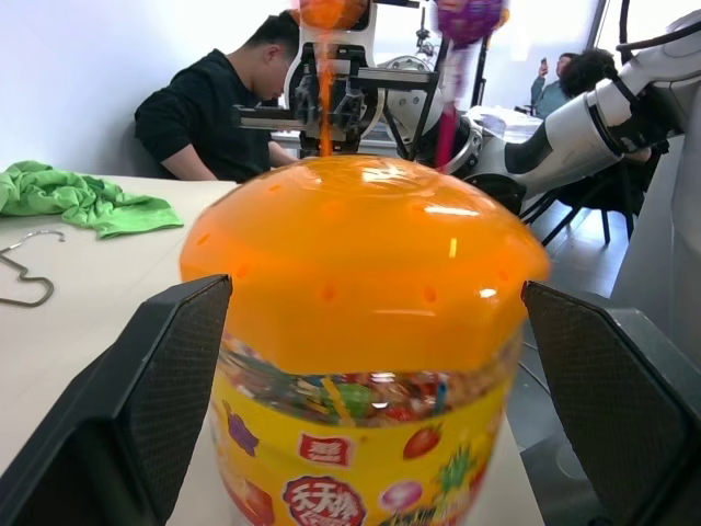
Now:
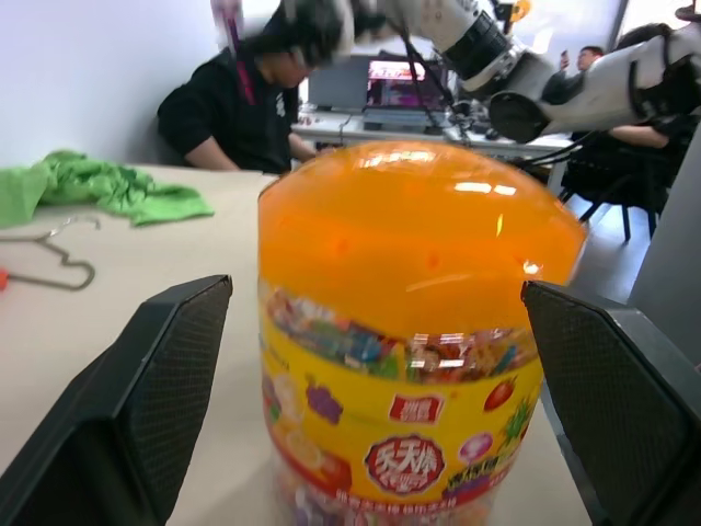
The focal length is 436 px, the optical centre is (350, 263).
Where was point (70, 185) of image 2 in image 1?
[34, 197]
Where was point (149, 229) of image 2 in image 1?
[115, 242]
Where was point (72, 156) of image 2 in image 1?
[37, 166]
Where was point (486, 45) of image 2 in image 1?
moved
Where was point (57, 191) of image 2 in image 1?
[20, 203]
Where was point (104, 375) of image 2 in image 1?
on the gripper
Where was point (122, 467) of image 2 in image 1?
on the gripper
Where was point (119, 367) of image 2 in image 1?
on the gripper
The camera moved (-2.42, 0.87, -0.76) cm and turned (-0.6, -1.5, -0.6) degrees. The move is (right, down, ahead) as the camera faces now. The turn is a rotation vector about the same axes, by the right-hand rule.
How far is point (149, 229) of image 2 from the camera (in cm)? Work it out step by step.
Same point in image 1: (115, 242)
Lens distortion: small
Corrected for the turn = (115, 242) rotated by (0.6, 1.5, 0.6) degrees = (130, 235)
Parallax in x = 130 − 149 = -19 px
Pixels from centre = 130 − 350 = -220 px
Depth = (focal length × move right − pixels from centre × move ahead) / parallax = (436 × (-2.42) − (-220) × (-0.76)) / (-19) = (-1055.12 − 167.2) / (-19) = -1222.32 / (-19) = 64.3 cm
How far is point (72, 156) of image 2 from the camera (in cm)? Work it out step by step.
Same point in image 1: (37, 166)
Lens distortion: small
Corrected for the turn = (37, 166) rotated by (0.6, 1.5, 0.6) degrees = (54, 160)
Parallax in x = 54 − 72 = -18 px
Pixels from centre = 54 − 350 = -296 px
Depth = (focal length × move right − pixels from centre × move ahead) / parallax = (436 × (-2.42) − (-296) × (-0.76)) / (-18) = (-1055.12 − 224.96) / (-18) = -1280.08 / (-18) = 71.1 cm
